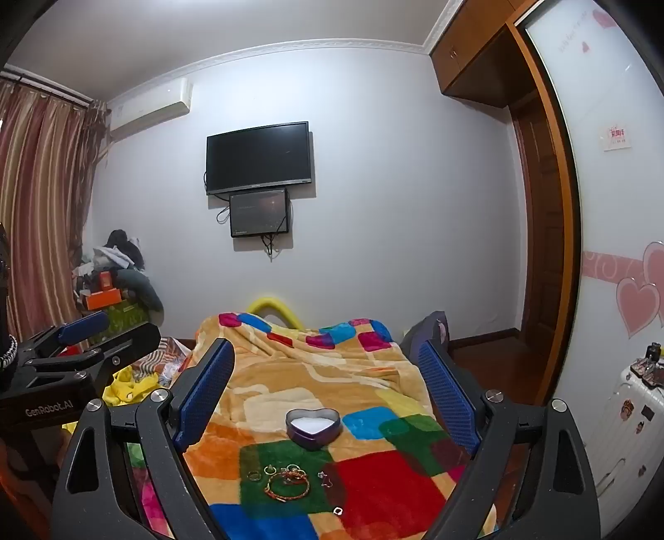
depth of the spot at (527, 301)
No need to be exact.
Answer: Around 162 cm.
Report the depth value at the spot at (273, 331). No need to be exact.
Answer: Around 101 cm.
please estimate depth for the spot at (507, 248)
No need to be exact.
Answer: Around 168 cm.
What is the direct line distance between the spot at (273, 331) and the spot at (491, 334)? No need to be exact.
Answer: Around 181 cm.
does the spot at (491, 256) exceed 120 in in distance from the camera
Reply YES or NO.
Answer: NO.
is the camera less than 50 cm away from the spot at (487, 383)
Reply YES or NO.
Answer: NO.
